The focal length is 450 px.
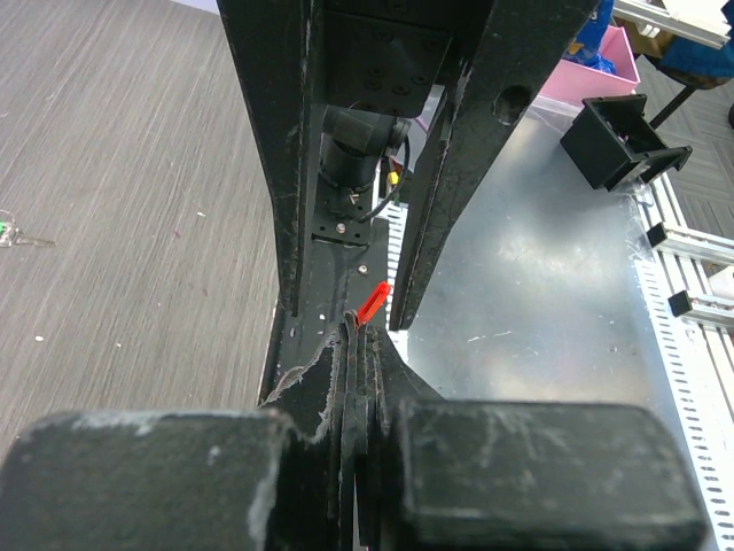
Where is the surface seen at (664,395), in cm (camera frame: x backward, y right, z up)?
(-52.5, 35.0, -13.8)

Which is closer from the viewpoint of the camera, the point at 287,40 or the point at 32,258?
the point at 287,40

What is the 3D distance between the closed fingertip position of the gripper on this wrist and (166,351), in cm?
30.9

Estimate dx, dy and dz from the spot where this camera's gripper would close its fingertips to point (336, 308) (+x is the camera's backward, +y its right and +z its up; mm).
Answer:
(-316, -29, -13)

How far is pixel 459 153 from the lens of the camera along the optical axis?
117mm

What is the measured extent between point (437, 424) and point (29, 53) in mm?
688

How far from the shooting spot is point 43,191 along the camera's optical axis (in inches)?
17.37

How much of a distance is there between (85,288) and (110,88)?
26.8 centimetres

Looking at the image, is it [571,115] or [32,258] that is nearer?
[32,258]

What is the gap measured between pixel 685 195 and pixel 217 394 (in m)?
2.577

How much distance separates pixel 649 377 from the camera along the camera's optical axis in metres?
0.533

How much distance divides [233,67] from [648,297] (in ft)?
2.094

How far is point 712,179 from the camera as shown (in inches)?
93.95

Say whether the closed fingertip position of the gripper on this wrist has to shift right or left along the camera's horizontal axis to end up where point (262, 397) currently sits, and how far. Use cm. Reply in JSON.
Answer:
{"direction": "left", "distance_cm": 9.1}

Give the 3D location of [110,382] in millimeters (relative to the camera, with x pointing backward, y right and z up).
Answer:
(-374, -216, -88)

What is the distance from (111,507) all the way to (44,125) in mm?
585

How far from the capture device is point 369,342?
0.389 feet

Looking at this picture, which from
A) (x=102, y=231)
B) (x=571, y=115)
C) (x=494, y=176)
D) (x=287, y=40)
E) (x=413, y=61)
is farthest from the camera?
(x=571, y=115)

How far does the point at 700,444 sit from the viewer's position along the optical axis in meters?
0.504

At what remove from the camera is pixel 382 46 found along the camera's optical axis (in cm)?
13.0

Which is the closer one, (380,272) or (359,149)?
(359,149)

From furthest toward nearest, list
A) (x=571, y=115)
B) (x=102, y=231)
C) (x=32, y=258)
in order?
(x=571, y=115), (x=102, y=231), (x=32, y=258)

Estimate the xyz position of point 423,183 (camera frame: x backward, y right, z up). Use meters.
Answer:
(-0.136, 0.017, 0.029)

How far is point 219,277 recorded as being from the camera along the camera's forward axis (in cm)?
44.7

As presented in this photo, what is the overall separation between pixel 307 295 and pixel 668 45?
1343 millimetres

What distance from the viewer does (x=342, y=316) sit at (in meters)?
0.461

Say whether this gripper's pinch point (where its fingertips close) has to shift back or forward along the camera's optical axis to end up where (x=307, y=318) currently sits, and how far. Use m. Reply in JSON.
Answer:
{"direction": "forward", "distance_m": 0.301}
